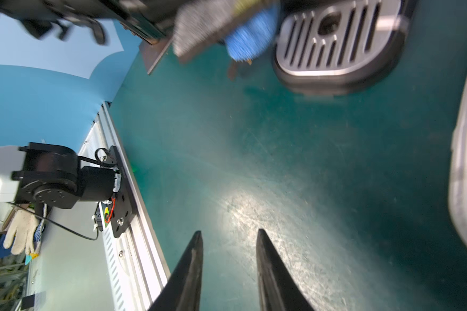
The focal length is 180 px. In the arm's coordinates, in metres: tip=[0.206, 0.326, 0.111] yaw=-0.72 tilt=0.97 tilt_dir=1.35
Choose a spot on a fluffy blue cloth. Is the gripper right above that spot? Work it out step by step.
Fluffy blue cloth: pixel (249, 40)
Where the gripper would land: (286, 234)
Gap right in the image ≈ 0.009 m (measured parallel to the ground, though from here the point appears left of the landing spot)
Gap up in the image ≈ 0.153 m
Image right, in the arm's axes = (cos(yaw), sin(yaw)) = (cos(-0.72), sin(-0.72)) = (0.752, -0.659)
Image up, in the arm's axes = (-sin(yaw), cos(yaw)) = (0.659, 0.752)
Move = gap right · image right + gap up · image up = 0.009 · (0.752, -0.659) + 0.153 · (0.659, 0.752) = (0.108, 0.109) m
Goal = tip + move = (0.206, 0.326) + (0.108, 0.109) = (0.314, 0.435) m
Length of the move = √(0.108² + 0.109²) = 0.153 m
Lined up (within 0.02 m)? 0.153 ≥ 0.02, so no
